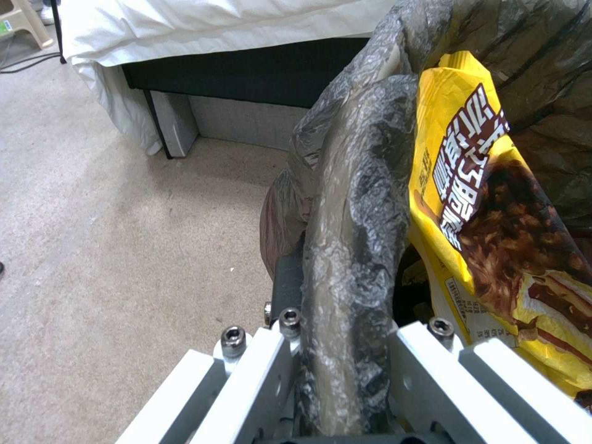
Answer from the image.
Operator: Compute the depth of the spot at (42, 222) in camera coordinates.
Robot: I'd say 30.6 inches.
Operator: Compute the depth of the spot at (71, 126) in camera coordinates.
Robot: I'd say 40.6 inches.
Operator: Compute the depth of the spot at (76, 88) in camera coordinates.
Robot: I'd say 47.0 inches.
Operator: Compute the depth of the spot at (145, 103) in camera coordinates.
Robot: I'd say 31.6 inches.
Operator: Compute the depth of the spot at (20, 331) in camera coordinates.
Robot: I'd say 23.8 inches.
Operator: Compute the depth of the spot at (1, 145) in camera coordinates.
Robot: I'd say 39.1 inches.
